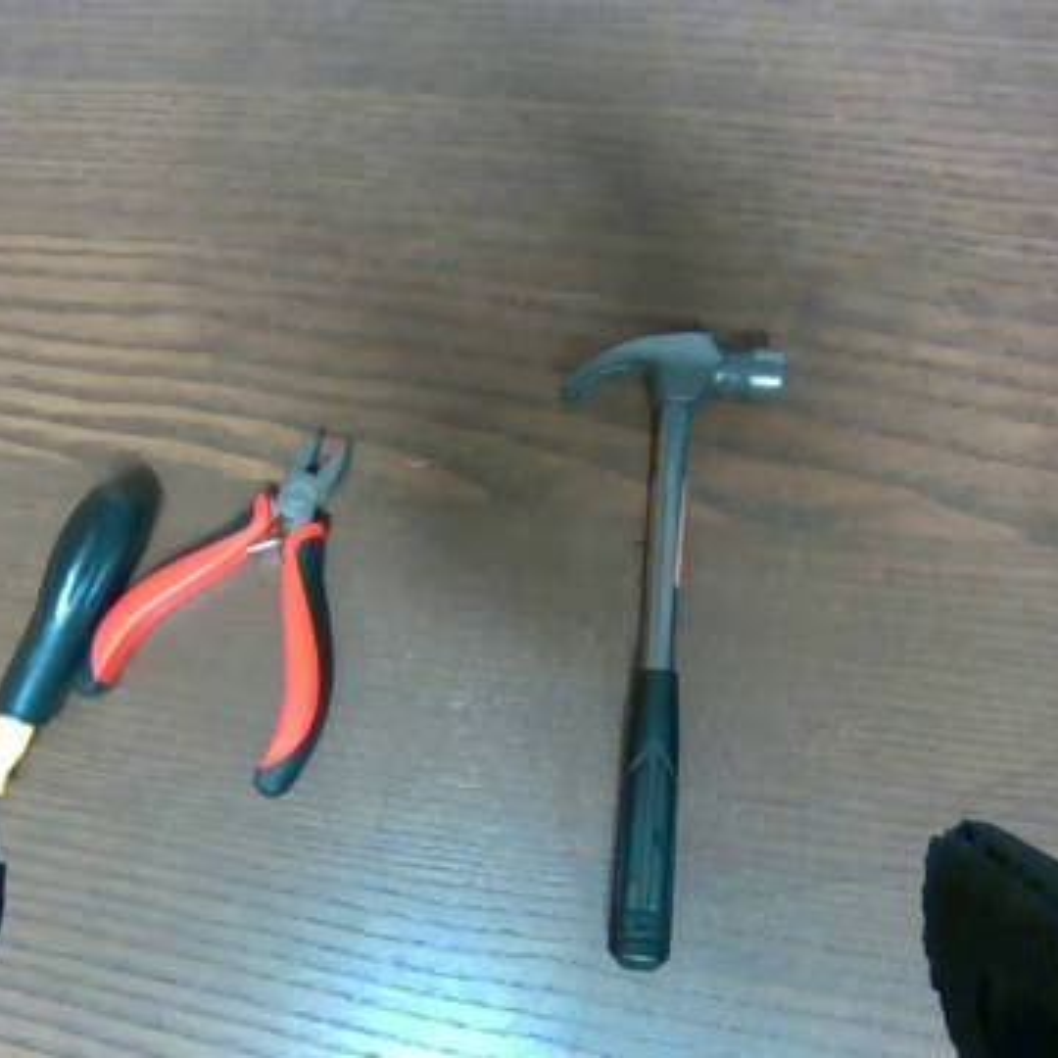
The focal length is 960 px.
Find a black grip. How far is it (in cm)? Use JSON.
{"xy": [650, 750], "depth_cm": 27.1}
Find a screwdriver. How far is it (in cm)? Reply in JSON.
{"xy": [95, 556], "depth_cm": 28.7}
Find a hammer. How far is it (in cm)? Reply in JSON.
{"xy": [689, 371], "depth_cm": 29.0}
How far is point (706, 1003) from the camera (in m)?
0.27
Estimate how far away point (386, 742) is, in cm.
28.7
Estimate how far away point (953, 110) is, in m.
0.31
